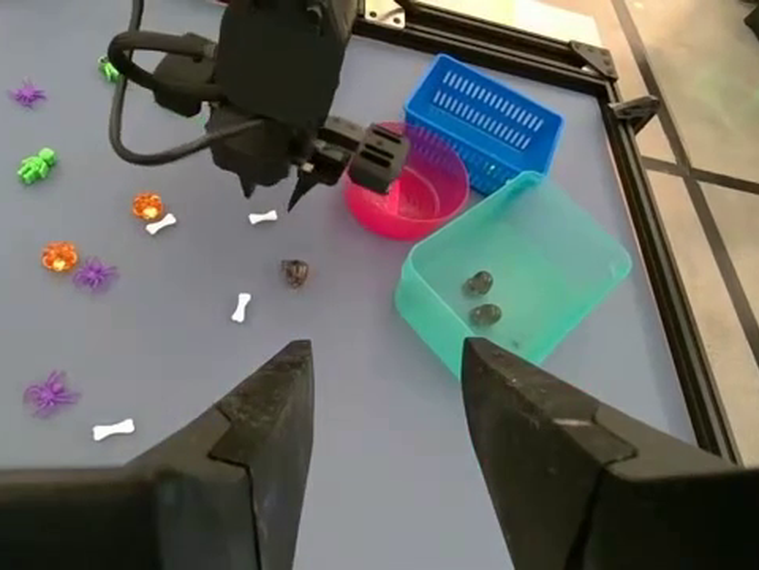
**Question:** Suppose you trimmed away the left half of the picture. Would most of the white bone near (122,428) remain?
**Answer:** no

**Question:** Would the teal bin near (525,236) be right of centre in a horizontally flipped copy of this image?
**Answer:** no

